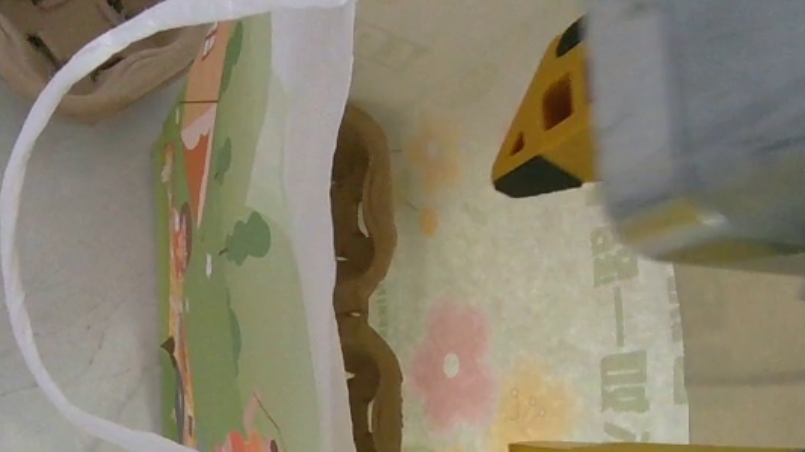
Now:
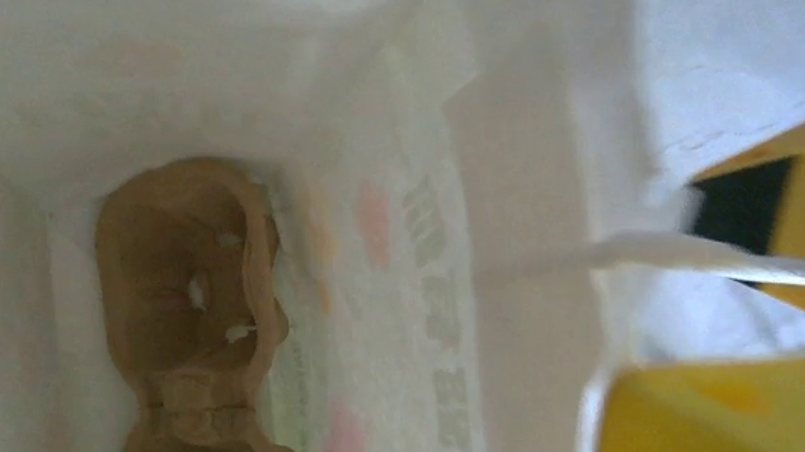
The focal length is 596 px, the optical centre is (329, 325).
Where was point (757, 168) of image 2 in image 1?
moved
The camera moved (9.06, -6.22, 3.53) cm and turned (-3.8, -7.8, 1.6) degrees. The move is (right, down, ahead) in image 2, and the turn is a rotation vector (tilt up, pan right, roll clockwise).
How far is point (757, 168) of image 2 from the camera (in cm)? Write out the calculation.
In image 1: it moved, so can't triangulate
Estimated depth: about 10.9 cm
